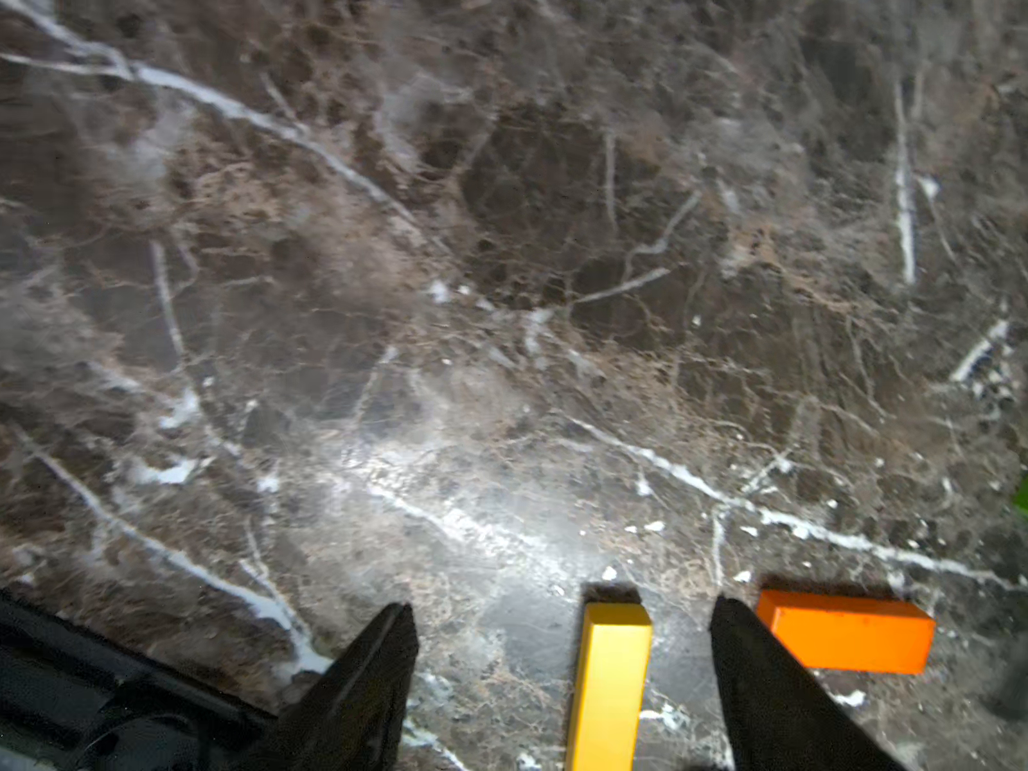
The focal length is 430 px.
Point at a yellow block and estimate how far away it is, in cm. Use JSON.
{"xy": [616, 638], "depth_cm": 19.5}
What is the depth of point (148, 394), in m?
0.173
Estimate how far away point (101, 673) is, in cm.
18.4
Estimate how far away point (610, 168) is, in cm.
18.4
